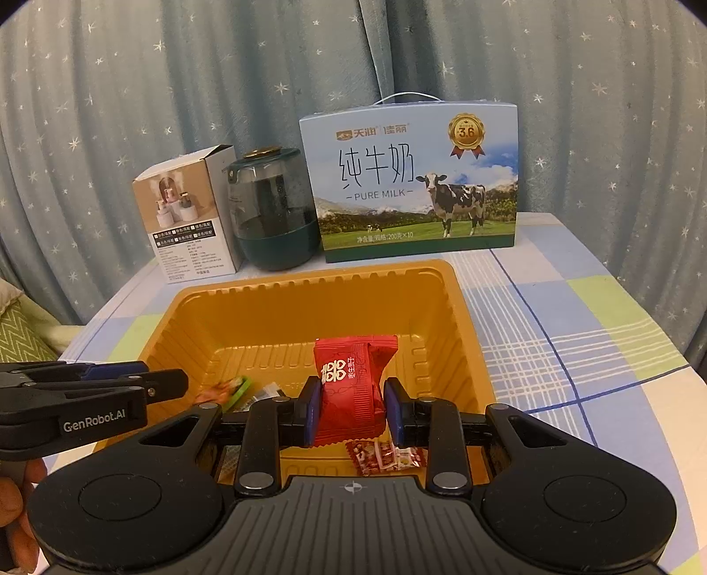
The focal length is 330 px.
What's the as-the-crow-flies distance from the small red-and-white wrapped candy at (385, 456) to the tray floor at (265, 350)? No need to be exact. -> Around 7 inches, point to point.
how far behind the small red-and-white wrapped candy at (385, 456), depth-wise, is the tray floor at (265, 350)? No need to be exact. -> Something like 4 inches.
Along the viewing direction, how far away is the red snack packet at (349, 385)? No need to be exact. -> The depth is 5 inches.
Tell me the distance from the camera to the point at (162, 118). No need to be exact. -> Its depth is about 20 inches.
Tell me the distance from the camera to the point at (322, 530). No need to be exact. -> Around 2 inches.
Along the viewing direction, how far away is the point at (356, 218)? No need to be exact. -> That's 17 inches.
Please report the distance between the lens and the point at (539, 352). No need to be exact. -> Roughly 11 inches from the viewpoint.
